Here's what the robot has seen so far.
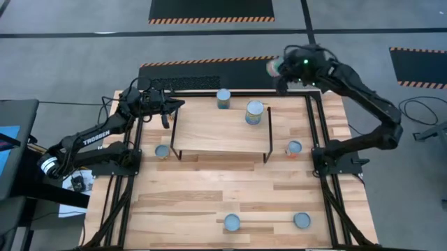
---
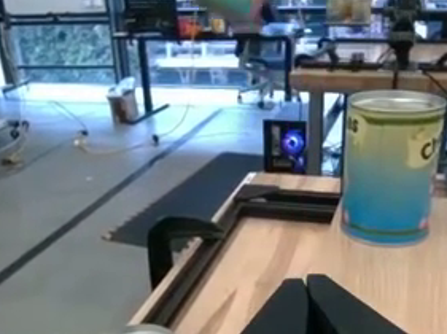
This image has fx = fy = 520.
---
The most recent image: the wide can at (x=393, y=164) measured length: 0.109 m
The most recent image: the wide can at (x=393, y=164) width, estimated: 0.062 m
